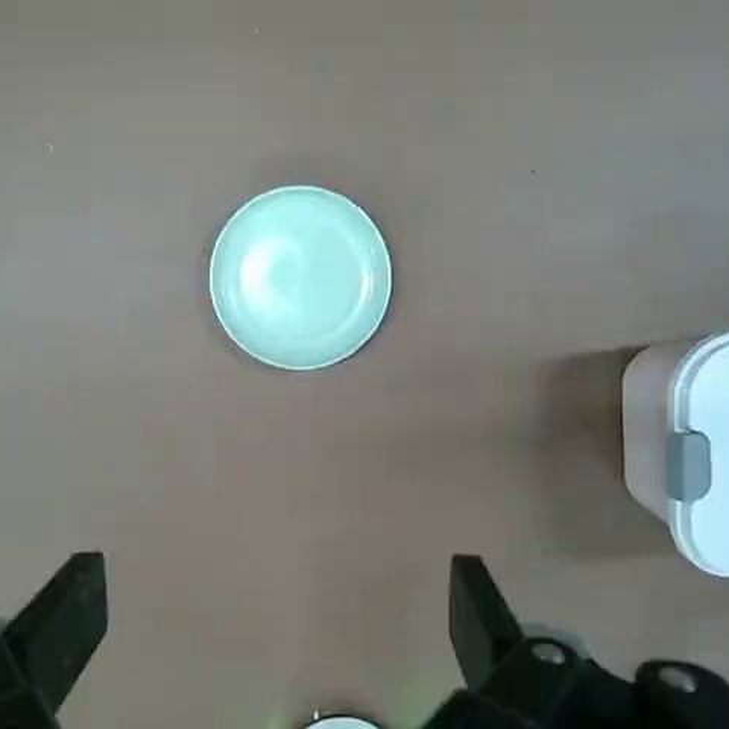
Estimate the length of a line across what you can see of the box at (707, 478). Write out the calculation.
True span: about 23.0 cm
Edges: (707, 336), (707, 571)
Span in the image = 571 - 336 = 235 px
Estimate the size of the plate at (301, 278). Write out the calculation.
True span: about 20.1 cm
Edges: (301, 186), (301, 369)
Span in the image = 369 - 186 = 183 px
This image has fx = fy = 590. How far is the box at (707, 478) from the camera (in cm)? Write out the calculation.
Depth = focal length * true span / span in the image = 590 * 23.0 / 235 = 57.7 cm
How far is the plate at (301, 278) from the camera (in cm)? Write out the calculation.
Depth = focal length * true span / span in the image = 590 * 20.1 / 183 = 64.8 cm
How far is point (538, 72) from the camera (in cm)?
65.1
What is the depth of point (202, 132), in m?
0.650
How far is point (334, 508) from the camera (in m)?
0.703
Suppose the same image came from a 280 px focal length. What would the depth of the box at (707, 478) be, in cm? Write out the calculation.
Depth = focal length * true span / span in the image = 280 * 23.0 / 235 = 27.4 cm
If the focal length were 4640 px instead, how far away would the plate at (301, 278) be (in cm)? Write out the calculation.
Depth = focal length * true span / span in the image = 4640 * 20.1 / 183 = 509.6 cm
